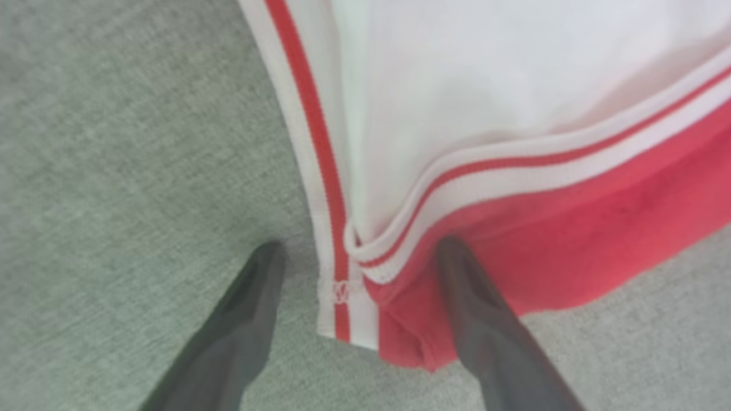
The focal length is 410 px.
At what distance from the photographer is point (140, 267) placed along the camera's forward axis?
3.69 inches

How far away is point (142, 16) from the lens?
0.076 meters

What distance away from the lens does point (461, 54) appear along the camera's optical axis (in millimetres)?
84

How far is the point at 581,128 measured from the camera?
9.3 centimetres

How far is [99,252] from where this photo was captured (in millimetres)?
92

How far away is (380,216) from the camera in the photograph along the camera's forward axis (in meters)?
0.092

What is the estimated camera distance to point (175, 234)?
0.300 ft

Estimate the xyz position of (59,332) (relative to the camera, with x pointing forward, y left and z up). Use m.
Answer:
(0.099, 0.075, -0.031)

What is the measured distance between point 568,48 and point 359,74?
0.150 ft

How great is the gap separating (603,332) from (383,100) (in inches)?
3.75

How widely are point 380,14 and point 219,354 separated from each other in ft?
0.233

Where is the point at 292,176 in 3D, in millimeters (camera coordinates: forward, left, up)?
(88, 16, 6)

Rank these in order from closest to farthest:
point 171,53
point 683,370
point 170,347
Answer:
point 171,53 → point 170,347 → point 683,370

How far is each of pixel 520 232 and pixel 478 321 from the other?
0.116 ft

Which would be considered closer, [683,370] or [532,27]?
[532,27]

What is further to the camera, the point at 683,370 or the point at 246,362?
the point at 683,370

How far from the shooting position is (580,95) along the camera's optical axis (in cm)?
9.0

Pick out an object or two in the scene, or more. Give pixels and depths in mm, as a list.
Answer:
- garment (682, 186): 97 mm
